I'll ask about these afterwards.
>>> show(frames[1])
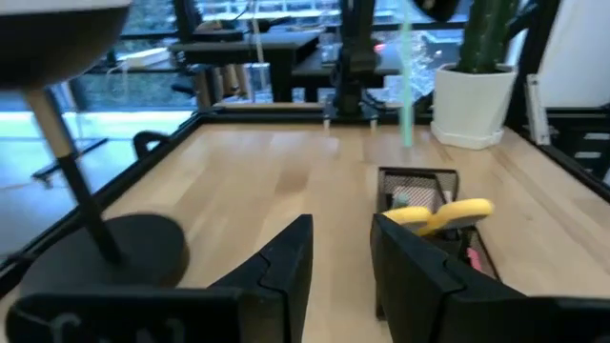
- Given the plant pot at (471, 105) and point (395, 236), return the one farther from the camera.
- the plant pot at (471, 105)
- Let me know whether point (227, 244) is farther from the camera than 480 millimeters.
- no
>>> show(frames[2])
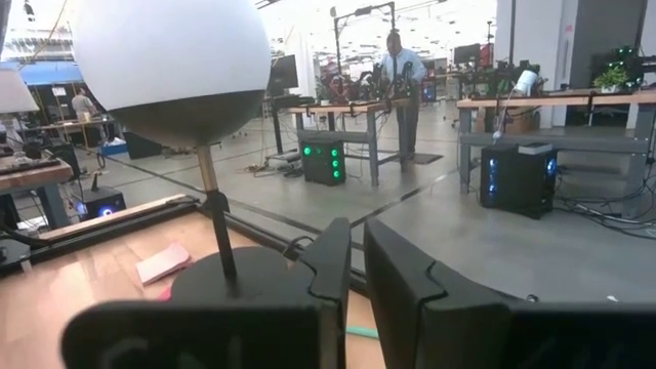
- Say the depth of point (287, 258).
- 505 millimeters
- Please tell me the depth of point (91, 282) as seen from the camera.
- 511 millimeters
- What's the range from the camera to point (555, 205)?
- 2673 millimeters
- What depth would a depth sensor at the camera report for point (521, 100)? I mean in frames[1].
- 650 millimeters
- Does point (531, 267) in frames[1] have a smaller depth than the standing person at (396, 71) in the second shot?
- yes
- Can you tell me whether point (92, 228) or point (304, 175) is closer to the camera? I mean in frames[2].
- point (92, 228)
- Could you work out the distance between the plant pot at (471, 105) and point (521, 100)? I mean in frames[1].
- 193 millimeters
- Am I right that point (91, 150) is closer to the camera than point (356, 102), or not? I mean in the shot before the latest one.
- no
